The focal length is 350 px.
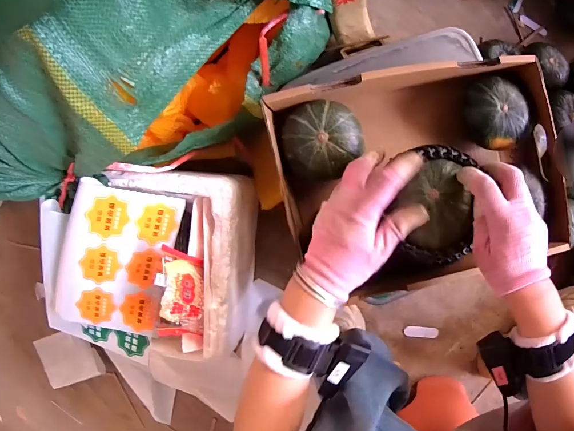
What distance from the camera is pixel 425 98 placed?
0.413 m

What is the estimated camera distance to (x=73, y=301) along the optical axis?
0.398 meters

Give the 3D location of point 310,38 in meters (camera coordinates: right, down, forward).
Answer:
(0.019, -0.227, 0.408)

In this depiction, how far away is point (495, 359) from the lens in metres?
0.281

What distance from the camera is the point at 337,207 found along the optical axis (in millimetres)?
325

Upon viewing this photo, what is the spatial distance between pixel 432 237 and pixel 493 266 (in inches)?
2.68

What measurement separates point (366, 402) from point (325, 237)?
0.159m

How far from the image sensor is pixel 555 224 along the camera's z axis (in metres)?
0.343

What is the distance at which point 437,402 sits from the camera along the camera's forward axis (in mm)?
517

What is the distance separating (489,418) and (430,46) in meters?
0.498

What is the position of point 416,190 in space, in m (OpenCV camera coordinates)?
(0.125, -0.026, 0.325)

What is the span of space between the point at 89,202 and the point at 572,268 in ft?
2.465

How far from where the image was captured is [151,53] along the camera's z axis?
0.275m

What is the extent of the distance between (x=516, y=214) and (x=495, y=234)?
0.089 feet

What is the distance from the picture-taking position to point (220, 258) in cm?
42.8

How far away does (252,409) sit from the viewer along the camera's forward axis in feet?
0.988

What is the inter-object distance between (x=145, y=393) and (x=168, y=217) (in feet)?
1.481

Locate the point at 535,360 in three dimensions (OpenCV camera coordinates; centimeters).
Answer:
(22.8, 13.3, 24.4)
